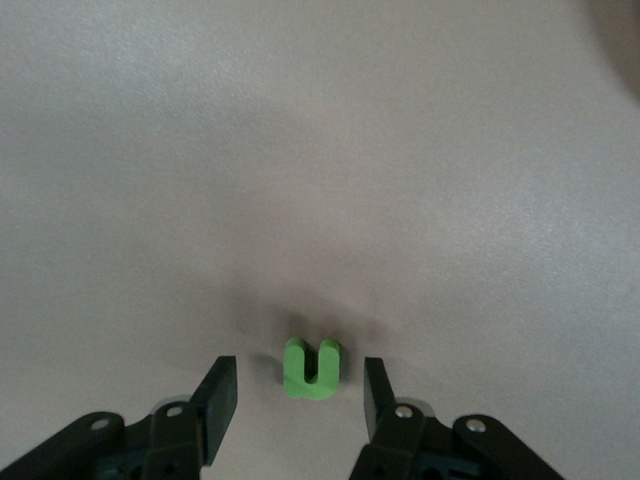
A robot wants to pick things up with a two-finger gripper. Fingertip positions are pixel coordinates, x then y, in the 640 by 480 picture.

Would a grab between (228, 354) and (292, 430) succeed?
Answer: No

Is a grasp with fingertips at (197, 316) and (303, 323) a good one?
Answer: No

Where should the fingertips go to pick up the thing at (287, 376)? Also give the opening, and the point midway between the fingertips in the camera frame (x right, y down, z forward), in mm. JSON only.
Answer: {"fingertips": [[260, 363], [365, 367]], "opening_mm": 45, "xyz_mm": [-5, 51, 165]}

